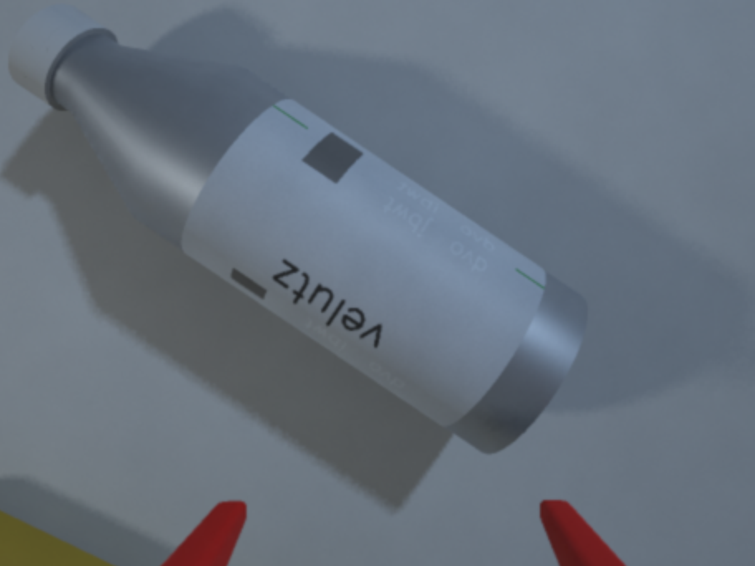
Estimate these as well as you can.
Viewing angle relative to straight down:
4 degrees
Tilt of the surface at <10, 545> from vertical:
0 degrees
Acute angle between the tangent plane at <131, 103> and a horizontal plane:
24 degrees
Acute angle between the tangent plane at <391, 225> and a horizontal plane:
27 degrees
